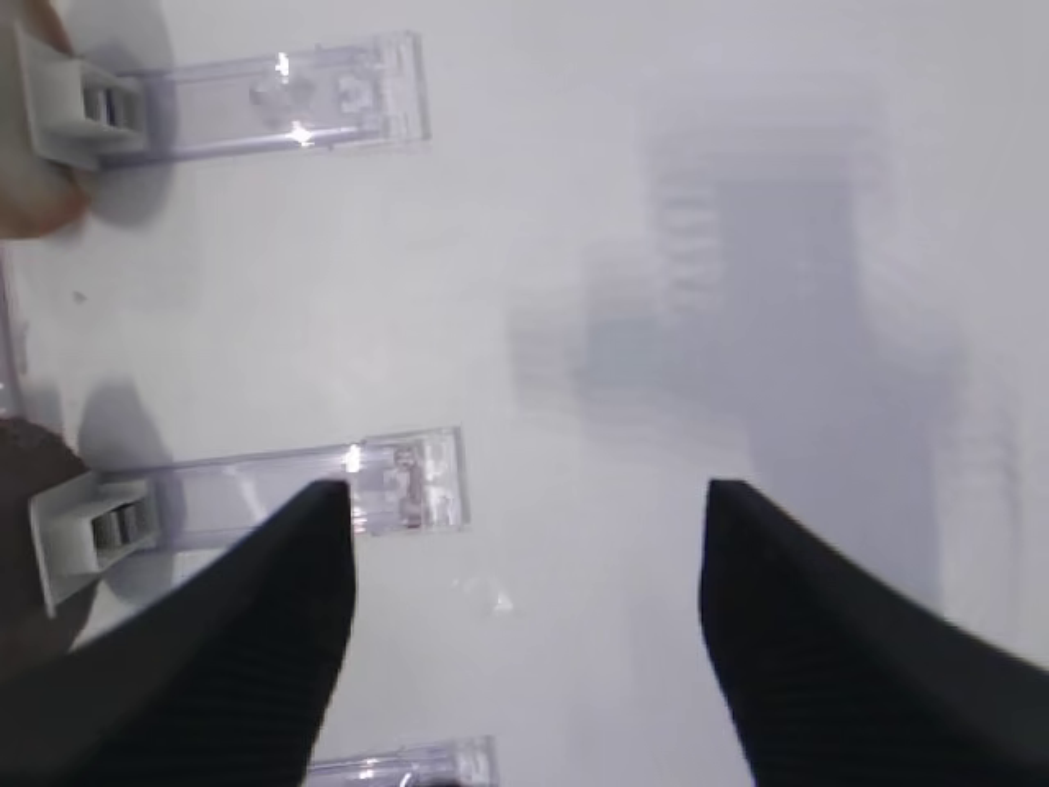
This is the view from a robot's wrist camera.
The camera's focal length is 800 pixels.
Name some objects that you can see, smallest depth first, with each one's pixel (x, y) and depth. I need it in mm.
white plastic clip: [79, 112]; 255 mm
white plastic clip: [82, 527]; 271 mm

